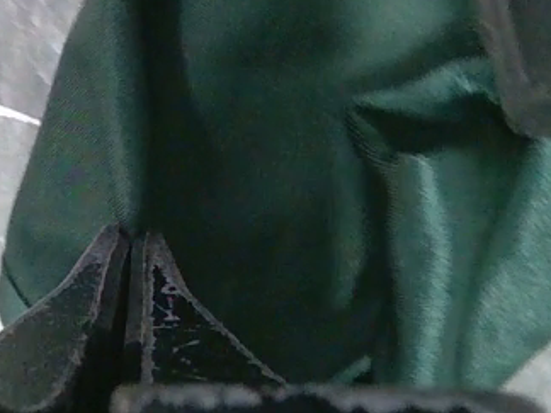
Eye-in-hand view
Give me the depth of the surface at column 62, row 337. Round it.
The camera is 9 centimetres from the surface at column 62, row 337.

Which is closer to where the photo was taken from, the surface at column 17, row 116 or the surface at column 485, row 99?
The surface at column 485, row 99 is closest.

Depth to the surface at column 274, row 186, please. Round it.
Somewhere near 15 centimetres.

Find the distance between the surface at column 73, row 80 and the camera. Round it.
The depth is 16 centimetres.

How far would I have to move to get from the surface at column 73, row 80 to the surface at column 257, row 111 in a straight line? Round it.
The distance is about 4 centimetres.

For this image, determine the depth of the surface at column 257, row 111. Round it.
That's 15 centimetres.

